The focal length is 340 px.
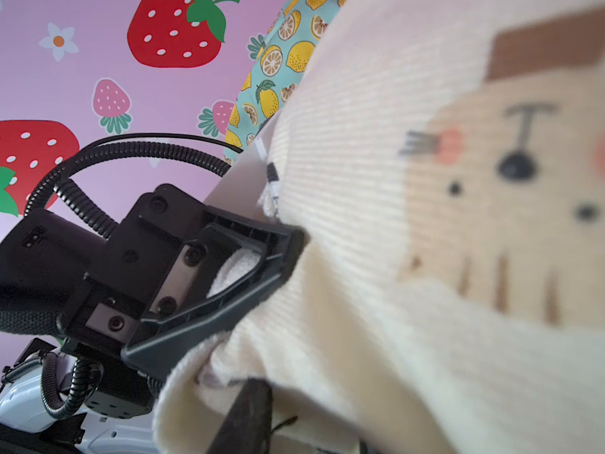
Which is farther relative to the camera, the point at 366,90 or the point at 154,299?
the point at 154,299

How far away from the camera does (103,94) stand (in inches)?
25.33

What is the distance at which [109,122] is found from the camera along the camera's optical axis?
25.53 inches

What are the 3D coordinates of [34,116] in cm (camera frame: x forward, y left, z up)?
(62.8, 49.2, 19.1)

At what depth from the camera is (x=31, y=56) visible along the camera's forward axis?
0.62m

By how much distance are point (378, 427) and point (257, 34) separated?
72.8cm

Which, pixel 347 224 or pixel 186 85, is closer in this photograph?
pixel 347 224

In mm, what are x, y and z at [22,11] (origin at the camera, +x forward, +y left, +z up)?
(607, 509, 368)

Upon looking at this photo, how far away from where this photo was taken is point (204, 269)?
0.474 ft

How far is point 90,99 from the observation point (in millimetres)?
640

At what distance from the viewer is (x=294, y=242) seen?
3.71 inches

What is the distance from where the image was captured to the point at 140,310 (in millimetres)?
157

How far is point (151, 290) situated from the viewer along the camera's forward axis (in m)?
0.15

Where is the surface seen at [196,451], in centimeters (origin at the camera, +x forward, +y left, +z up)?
(10.1, 2.9, -5.8)

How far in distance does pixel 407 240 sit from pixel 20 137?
0.79m

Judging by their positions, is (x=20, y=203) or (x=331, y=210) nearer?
(x=331, y=210)

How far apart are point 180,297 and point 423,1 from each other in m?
0.13

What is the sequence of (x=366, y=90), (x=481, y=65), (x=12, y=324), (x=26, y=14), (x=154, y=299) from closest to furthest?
(x=481, y=65) → (x=366, y=90) → (x=154, y=299) → (x=12, y=324) → (x=26, y=14)

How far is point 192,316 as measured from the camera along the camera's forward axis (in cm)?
12.0

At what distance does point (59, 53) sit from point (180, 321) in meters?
0.73

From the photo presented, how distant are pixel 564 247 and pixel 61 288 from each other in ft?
0.74

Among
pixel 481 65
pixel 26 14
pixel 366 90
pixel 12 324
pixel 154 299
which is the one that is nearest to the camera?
pixel 481 65
